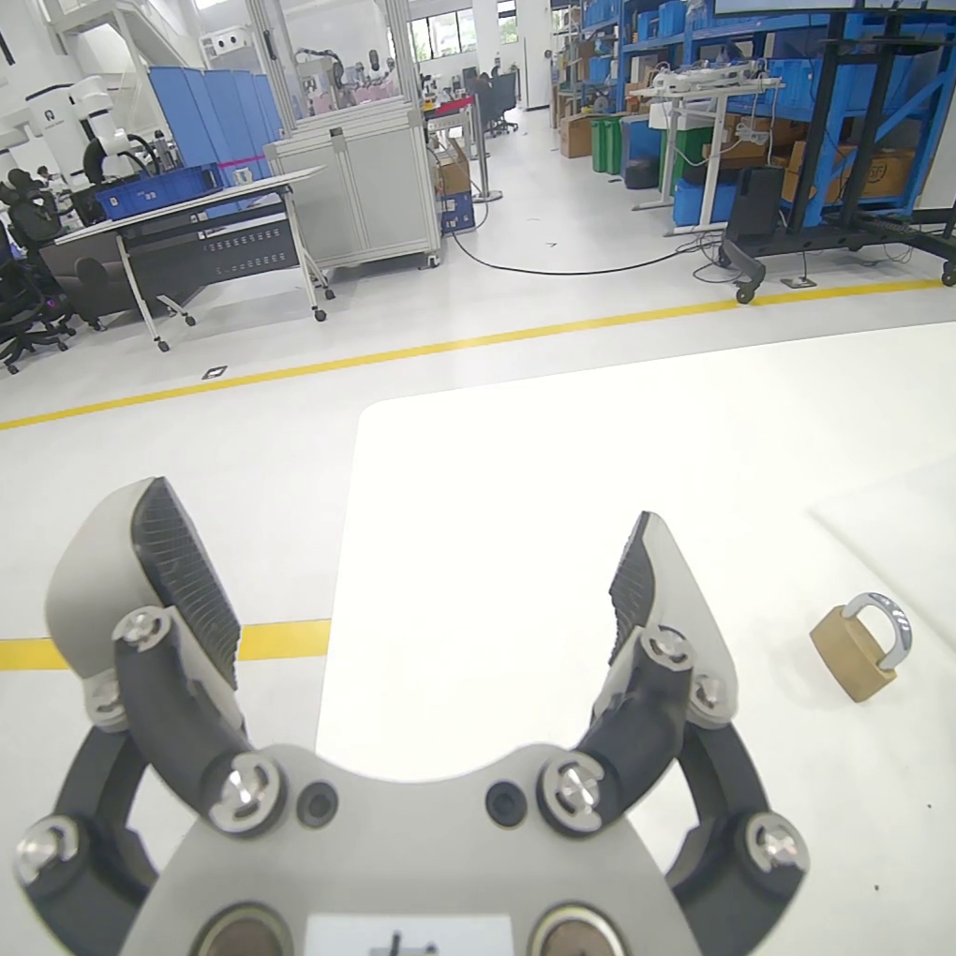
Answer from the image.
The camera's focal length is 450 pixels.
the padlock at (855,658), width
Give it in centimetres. 5.0
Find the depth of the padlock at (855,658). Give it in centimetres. 23.6
